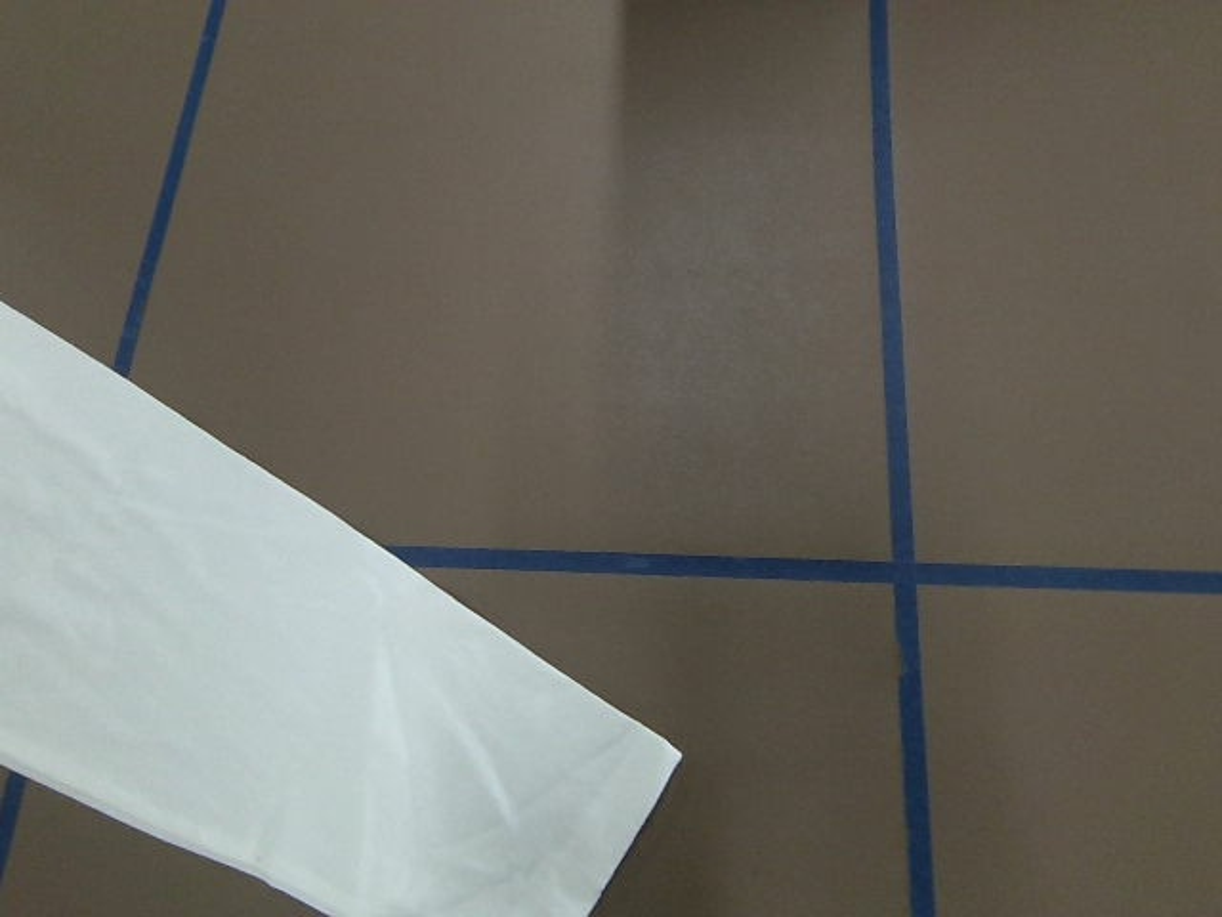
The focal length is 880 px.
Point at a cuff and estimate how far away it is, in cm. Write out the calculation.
Pixel: (608, 799)
Edges: (579, 819), (628, 849)
Size in the image = √((628 − 579)² + (849 − 819)²) = 57 px
True size ≈ 2.4 cm
Distance from the camera = focal length × true size ÷ size in the image = 880 × 2.4 ÷ 57 = 37.1 cm
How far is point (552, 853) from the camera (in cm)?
37.1
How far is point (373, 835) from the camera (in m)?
0.379
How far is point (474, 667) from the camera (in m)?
0.399
